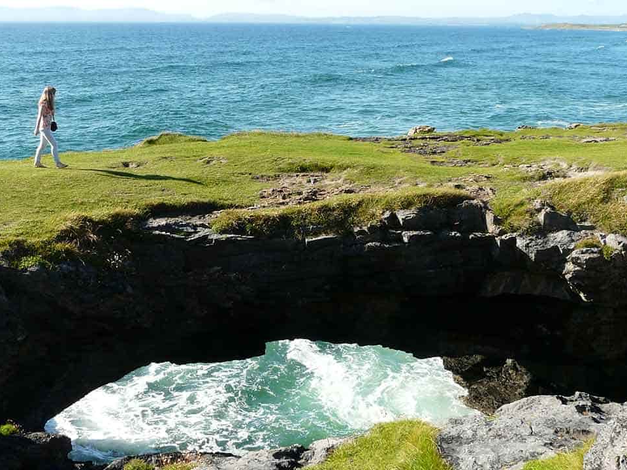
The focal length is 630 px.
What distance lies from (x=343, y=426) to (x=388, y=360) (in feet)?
14.9

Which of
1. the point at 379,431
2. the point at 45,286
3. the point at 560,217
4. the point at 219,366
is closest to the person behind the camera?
the point at 379,431

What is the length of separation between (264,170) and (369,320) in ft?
27.1

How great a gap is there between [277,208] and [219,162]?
7.39 metres

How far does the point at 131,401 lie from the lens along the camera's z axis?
23947 millimetres

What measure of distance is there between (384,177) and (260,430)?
36.6ft

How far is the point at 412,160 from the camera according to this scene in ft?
102

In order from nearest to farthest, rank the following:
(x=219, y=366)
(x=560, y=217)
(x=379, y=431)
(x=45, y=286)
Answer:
1. (x=379, y=431)
2. (x=45, y=286)
3. (x=560, y=217)
4. (x=219, y=366)

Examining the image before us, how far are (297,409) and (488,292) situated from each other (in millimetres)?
8250

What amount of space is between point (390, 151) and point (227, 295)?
15.9m

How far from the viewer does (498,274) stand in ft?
74.5

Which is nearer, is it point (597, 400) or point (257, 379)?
point (597, 400)

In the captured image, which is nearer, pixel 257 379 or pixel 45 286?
pixel 45 286

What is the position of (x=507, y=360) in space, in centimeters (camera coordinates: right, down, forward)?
(705, 456, 2363)

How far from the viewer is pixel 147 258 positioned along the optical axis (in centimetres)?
2024

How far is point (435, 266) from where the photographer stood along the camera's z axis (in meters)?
22.3

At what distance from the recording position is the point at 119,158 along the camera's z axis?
29.6m

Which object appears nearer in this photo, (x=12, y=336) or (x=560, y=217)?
(x=12, y=336)

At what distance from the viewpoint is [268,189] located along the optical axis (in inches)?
975

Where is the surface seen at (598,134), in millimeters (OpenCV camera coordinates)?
(18211, -6472, 41993)

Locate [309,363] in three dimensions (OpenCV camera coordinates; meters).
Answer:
(-0.19, 5.37, 26.55)

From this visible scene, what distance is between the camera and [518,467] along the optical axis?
11.8m

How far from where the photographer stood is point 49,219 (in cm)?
2008
